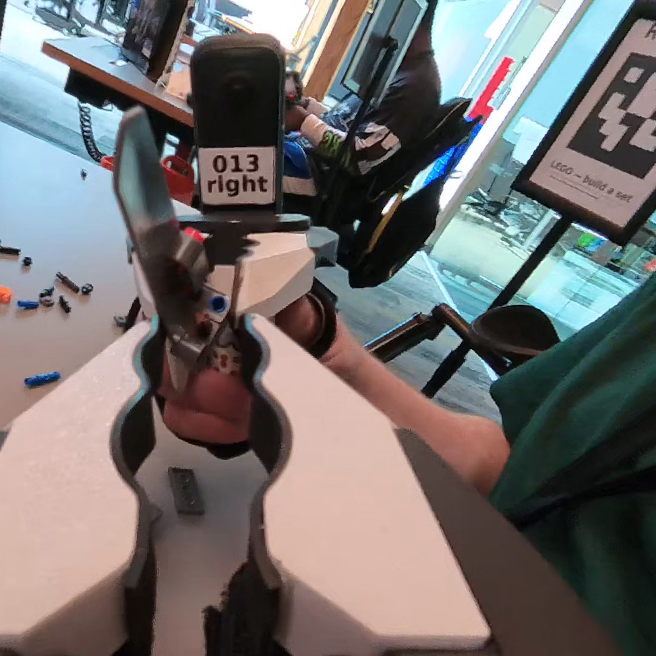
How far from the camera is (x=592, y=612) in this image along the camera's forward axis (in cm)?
23.6

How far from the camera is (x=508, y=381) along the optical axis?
0.420 metres

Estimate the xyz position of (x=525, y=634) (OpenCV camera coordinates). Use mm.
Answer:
(21, 36, 67)

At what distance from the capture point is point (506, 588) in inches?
2.83

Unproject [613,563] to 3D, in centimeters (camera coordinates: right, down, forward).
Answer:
(11.1, 9.9, 24.7)

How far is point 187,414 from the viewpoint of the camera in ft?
0.836

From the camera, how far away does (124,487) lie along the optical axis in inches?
2.97

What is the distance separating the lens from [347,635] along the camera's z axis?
0.063m

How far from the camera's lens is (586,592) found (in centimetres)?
24.5

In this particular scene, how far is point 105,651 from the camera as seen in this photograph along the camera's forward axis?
0.064 meters

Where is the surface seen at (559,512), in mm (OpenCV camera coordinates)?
(105, 92, 287)

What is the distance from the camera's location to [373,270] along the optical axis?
2269mm
